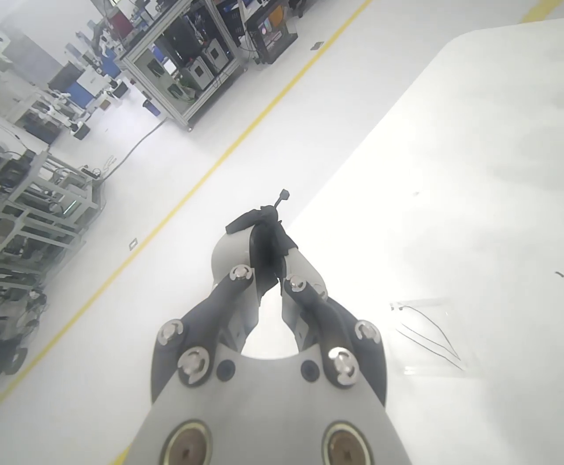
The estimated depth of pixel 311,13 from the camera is 100.4 in.
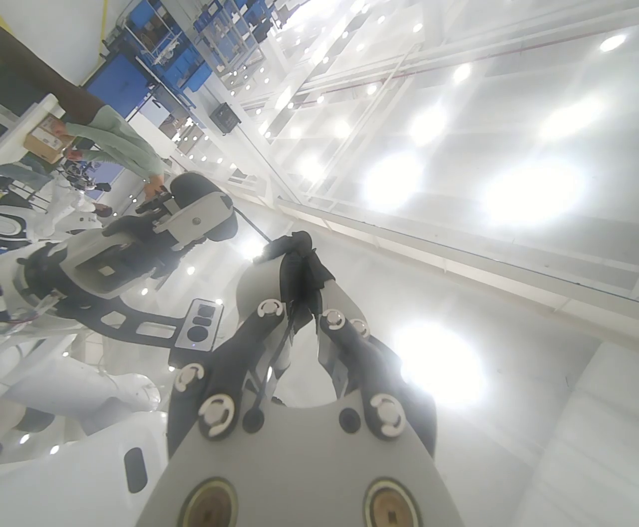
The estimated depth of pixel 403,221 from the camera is 158.1 in.
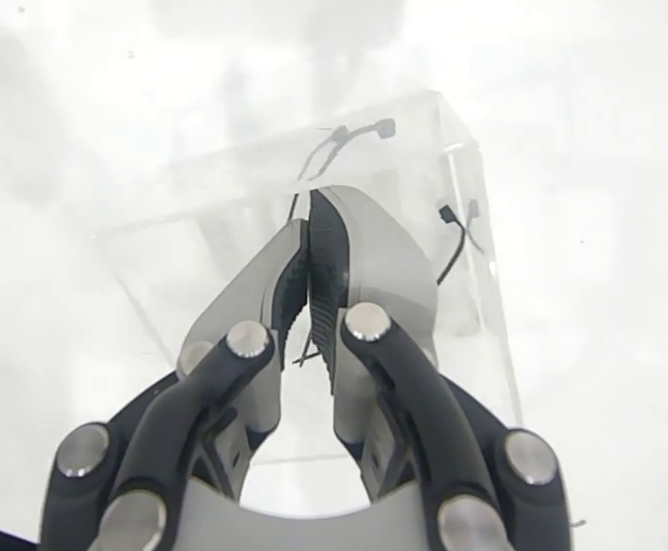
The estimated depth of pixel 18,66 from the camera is 4.7 in.
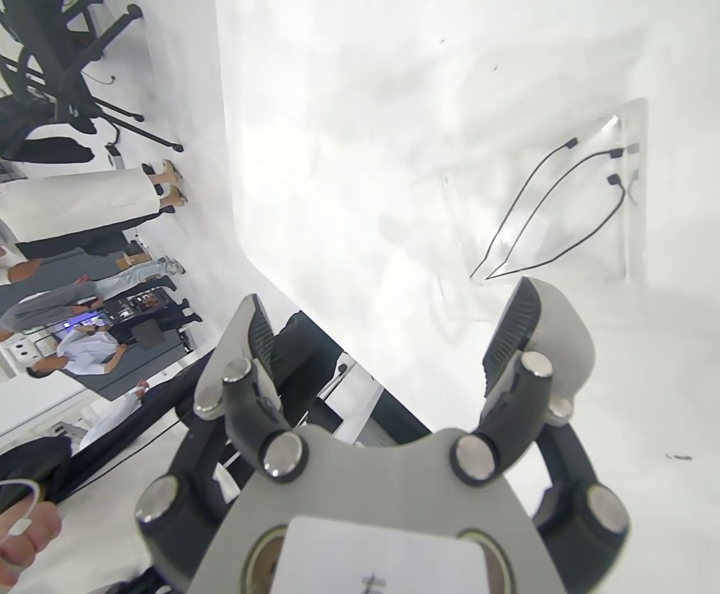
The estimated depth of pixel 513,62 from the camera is 4.8 in.
